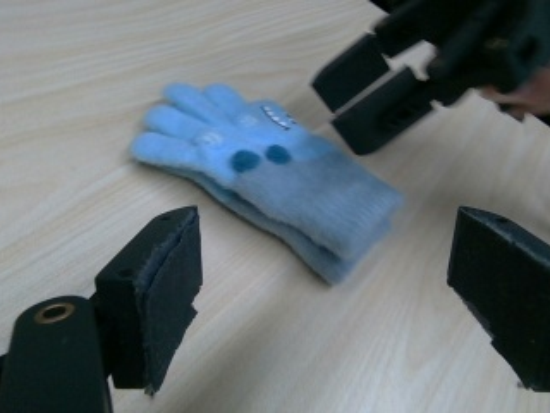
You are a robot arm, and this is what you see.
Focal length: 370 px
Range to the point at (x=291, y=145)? 19.7 centimeters
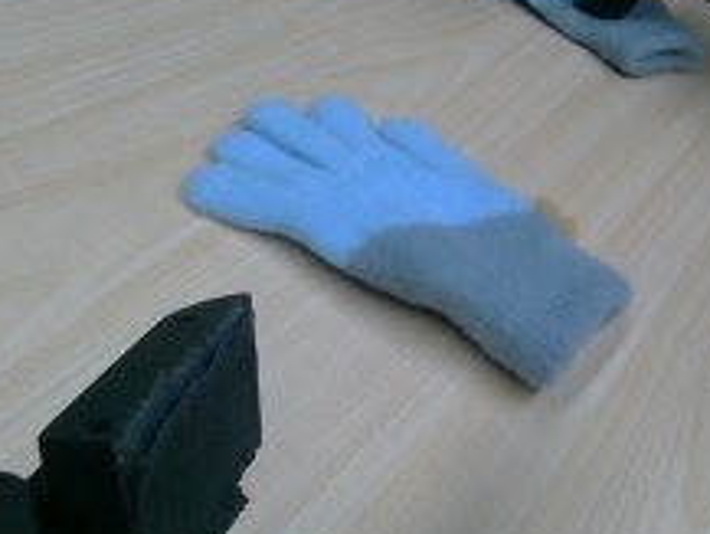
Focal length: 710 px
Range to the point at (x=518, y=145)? 27.4 centimeters
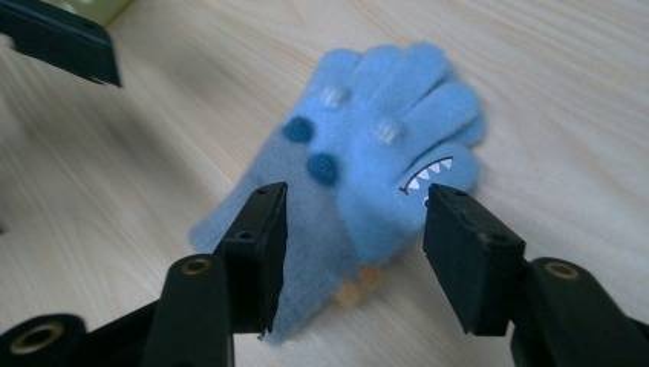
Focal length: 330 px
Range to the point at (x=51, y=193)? 20.1 centimeters
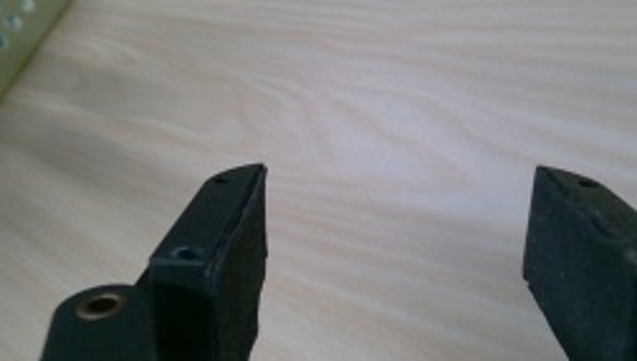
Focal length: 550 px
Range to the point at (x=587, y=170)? 16.2 centimeters
